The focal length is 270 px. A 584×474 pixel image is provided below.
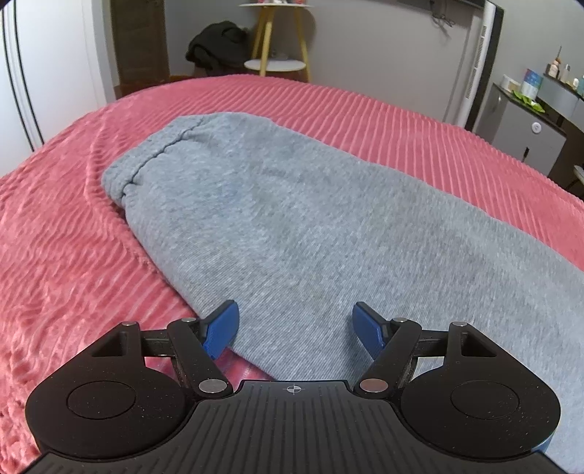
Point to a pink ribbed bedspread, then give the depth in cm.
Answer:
[65,255], 21.0 cm

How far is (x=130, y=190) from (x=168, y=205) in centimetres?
6.1

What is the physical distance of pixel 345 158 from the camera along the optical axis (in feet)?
0.87

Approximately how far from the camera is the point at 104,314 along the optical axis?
0.17m

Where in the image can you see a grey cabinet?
[525, 134]

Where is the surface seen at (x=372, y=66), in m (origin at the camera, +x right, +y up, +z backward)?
(0.496, 1.130, -1.438)

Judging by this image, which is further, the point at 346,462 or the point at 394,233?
the point at 394,233

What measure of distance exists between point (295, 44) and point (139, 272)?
6.121 feet

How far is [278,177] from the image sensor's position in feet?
0.81

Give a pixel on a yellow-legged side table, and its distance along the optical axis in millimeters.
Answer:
(277, 39), 1494 millimeters

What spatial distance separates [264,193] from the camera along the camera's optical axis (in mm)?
234

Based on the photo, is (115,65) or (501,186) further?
(115,65)

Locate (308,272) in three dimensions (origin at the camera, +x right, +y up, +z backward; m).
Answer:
(0.009, -0.020, -0.189)

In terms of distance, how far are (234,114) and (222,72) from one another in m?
1.59

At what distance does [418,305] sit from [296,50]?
189.0cm

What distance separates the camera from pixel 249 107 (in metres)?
0.41

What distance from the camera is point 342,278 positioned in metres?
0.19

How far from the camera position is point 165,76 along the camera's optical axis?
2084 millimetres

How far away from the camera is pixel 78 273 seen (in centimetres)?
19.8

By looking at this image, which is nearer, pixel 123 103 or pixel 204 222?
pixel 204 222

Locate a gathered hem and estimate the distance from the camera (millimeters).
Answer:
[146, 160], 232 millimeters
